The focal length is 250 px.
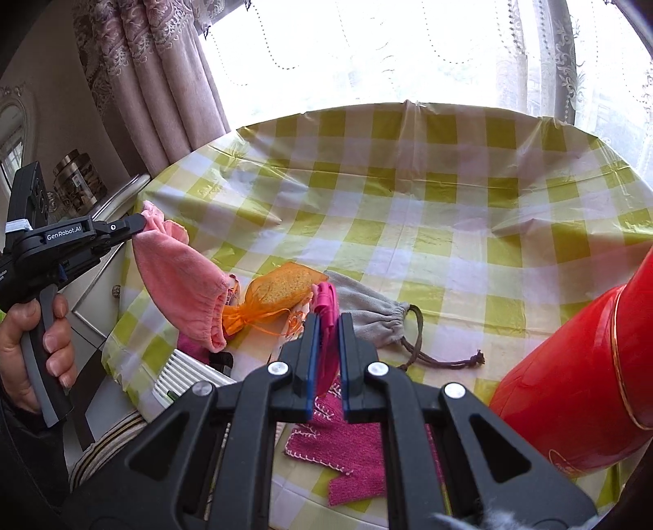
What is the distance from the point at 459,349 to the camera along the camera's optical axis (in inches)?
9.14

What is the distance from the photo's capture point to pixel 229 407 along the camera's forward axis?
62 mm

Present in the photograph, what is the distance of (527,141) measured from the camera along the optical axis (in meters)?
0.300

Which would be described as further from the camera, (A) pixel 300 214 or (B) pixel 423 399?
(A) pixel 300 214

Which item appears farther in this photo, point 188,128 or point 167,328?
point 188,128

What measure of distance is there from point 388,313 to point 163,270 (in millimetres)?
235

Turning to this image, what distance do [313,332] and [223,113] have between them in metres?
0.631

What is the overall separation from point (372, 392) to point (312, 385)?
0.020 m

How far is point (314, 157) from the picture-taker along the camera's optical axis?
1.605 ft

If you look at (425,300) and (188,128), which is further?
(188,128)

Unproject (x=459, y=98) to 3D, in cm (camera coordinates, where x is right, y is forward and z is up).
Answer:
(24.3, 36.2, 29.3)

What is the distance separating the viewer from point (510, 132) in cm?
31.4

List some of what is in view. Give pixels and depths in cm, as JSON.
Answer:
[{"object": "pink fleece pouch", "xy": [180, 281], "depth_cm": 20.2}, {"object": "table", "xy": [429, 204], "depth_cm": 39.8}]

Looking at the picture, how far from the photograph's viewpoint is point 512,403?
4.98 inches

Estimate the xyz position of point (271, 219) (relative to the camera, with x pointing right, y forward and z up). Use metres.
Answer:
(-0.113, 0.472, 0.065)

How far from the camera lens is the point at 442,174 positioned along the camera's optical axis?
395 millimetres

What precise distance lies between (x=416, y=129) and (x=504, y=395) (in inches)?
16.49

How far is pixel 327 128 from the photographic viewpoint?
1.521ft
